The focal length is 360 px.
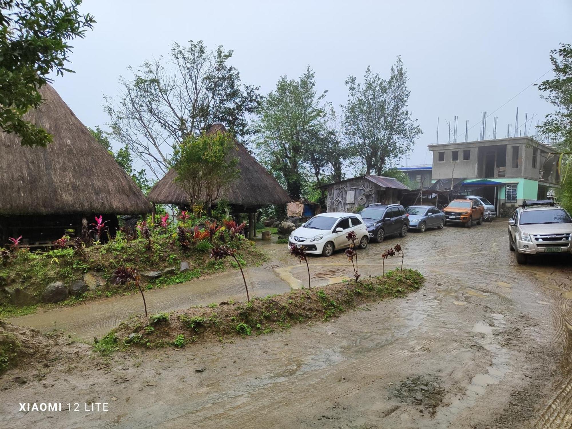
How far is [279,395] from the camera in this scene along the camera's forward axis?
3709 mm

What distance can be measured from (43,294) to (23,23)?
5595 millimetres

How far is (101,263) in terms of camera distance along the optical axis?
27.6ft

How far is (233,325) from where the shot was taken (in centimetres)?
526

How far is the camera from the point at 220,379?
157 inches

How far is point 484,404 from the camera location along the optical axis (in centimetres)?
358

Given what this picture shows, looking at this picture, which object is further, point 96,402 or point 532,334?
point 532,334

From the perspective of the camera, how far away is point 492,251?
14.4m

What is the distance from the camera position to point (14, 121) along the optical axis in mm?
3809

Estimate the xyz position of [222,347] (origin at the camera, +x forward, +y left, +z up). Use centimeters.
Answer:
(476, 83, -175)

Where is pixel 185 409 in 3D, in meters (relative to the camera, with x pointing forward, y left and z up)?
(3.38, 0.94, -1.82)

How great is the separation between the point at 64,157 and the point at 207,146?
4.76m

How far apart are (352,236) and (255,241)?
1076 centimetres

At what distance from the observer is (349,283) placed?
289 inches

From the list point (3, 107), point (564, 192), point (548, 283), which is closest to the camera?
point (3, 107)

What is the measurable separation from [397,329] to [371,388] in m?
2.08

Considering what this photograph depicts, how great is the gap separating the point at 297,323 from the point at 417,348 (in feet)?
5.85

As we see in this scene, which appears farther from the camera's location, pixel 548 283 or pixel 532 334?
pixel 548 283

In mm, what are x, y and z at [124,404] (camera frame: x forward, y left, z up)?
(3414, 1520, -1792)

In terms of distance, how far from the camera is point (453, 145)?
123 feet

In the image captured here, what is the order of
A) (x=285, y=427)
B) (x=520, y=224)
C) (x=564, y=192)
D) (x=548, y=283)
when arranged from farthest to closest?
(x=564, y=192)
(x=520, y=224)
(x=548, y=283)
(x=285, y=427)

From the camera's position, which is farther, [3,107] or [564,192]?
[564,192]

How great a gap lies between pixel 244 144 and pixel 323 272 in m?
19.0
